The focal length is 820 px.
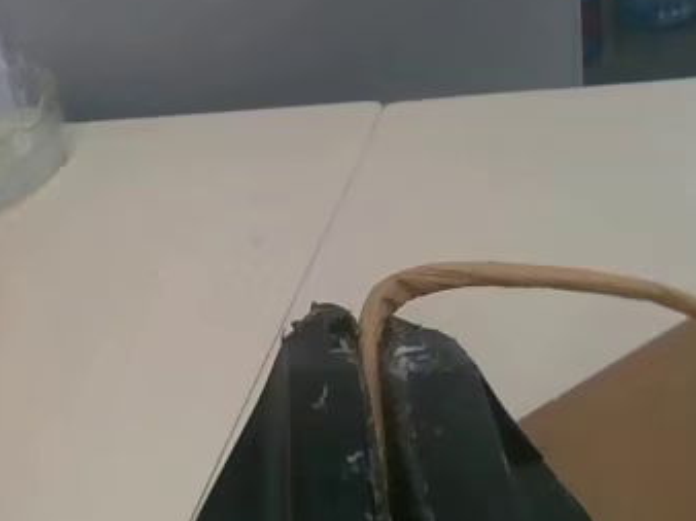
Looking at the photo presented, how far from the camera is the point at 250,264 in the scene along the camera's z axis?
0.491 metres

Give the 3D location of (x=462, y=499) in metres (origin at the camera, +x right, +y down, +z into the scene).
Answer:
(0.009, 0.018, 0.062)

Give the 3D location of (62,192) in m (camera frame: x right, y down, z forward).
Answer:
(-0.222, -0.052, 0.625)

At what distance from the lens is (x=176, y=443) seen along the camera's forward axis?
38.1cm

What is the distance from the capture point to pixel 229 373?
1.356ft

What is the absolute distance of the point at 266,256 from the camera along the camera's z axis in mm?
494

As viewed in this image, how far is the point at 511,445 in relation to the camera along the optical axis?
0.232 feet

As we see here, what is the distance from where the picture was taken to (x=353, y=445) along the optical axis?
67mm

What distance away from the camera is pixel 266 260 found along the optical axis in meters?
0.490

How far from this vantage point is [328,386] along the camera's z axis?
7.4cm

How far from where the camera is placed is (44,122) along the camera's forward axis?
2.161 feet

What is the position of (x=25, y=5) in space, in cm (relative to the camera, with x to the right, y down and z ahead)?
(-31.6, -25.1, 78.6)

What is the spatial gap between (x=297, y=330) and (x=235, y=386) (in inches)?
12.96

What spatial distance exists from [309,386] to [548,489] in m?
0.022
